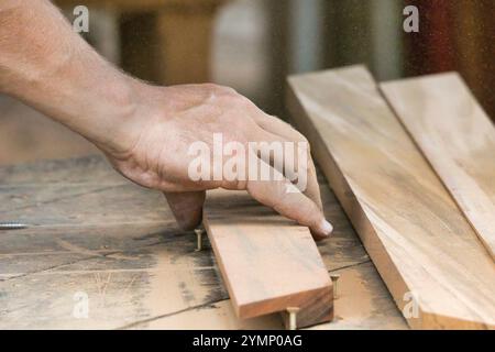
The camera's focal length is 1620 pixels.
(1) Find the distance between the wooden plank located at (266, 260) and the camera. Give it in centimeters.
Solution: 128.2 cm.
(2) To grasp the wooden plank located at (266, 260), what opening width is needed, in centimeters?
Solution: 8.0 cm.
